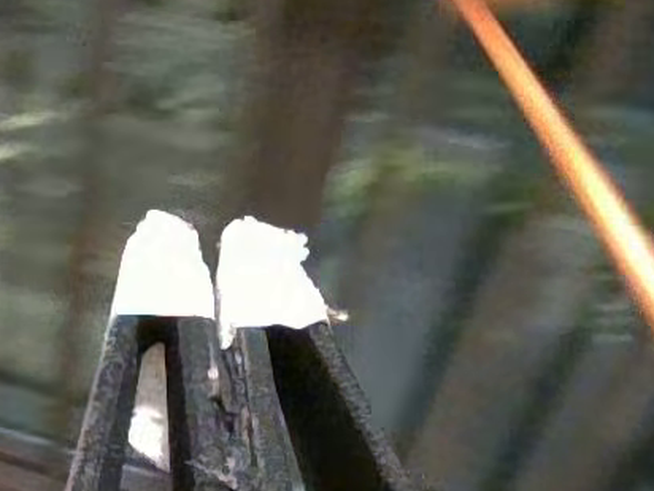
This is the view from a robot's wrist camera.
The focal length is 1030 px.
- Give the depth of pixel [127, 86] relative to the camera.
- 88.7 cm
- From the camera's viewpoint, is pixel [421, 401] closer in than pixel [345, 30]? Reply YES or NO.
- NO
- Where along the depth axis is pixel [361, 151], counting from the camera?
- 88.9 cm
